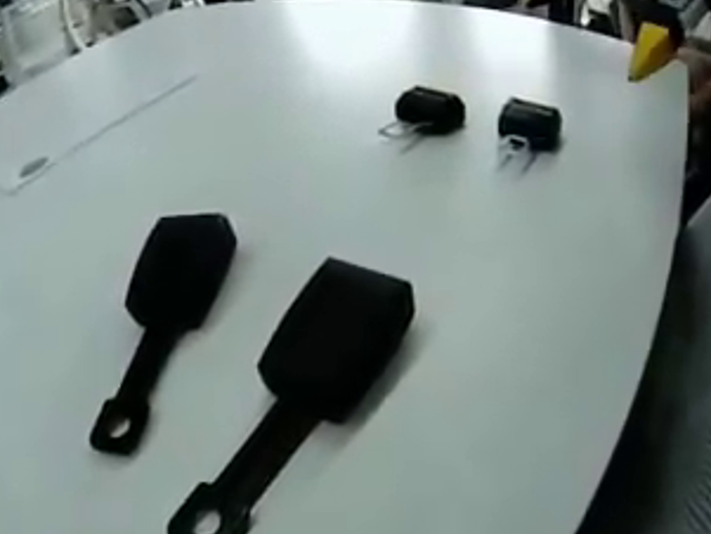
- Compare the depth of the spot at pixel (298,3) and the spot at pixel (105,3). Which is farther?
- the spot at pixel (105,3)
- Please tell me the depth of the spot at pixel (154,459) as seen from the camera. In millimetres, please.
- 213 millimeters
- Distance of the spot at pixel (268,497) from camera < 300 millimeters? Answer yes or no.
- yes
